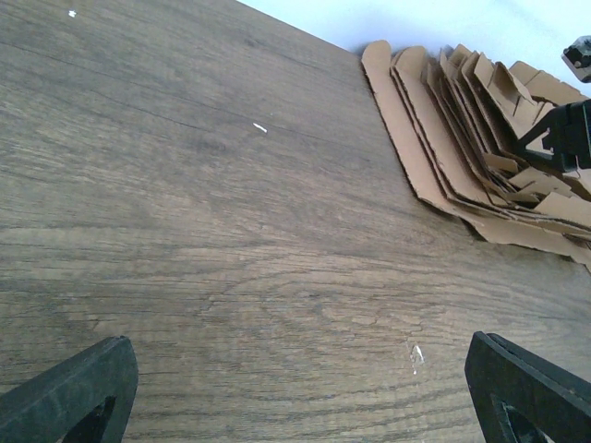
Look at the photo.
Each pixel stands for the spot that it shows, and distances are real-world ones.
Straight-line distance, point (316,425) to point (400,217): 0.22 m.
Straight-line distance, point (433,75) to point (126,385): 0.60 m.
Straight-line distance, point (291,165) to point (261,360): 0.17 m.
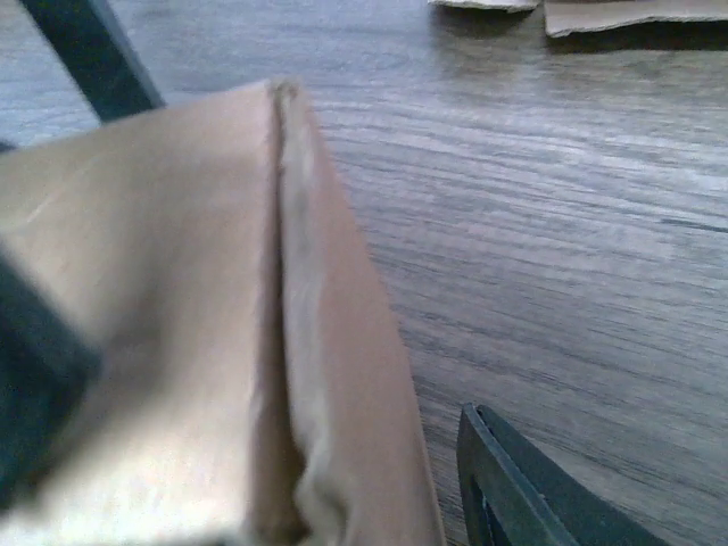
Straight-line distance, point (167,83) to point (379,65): 0.13 m.
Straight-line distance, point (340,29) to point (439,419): 0.23 m.
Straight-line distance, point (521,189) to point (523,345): 0.06 m.
